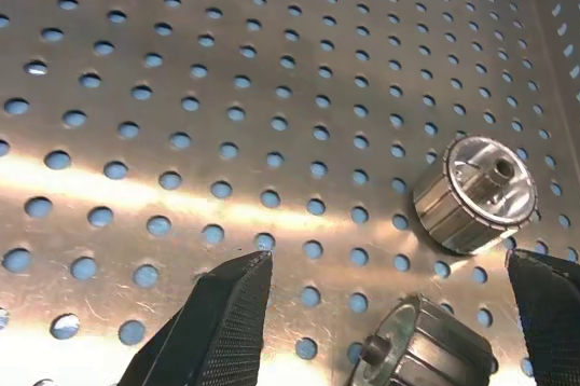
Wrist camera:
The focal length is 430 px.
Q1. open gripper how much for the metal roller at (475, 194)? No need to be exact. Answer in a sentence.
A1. That'd be about 44 mm.

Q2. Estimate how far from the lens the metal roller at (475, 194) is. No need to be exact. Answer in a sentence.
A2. I'd estimate 157 mm.

